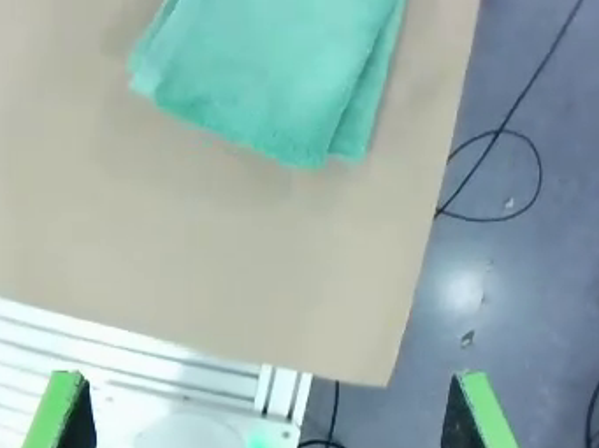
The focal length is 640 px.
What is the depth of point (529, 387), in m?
1.478
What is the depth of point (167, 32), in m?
0.483
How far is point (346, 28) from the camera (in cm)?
50.2
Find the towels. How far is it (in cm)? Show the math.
Location: (278, 36)
Endpoints: (164, 0), (389, 68)
Size in the image = √((389 − 164)² + (68 − 0)²) = 235 px
Physical size ≈ 19.2 cm
Distance from the camera = focal length × physical size / size in the image = 640 × 19.2 / 235 = 52.3 cm
